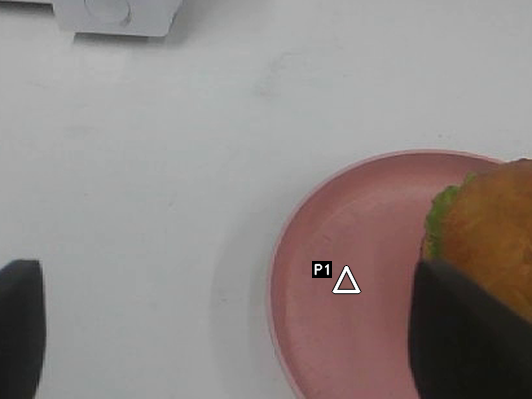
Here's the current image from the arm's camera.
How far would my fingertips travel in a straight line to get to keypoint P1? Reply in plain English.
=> Distance is 27.5 cm.
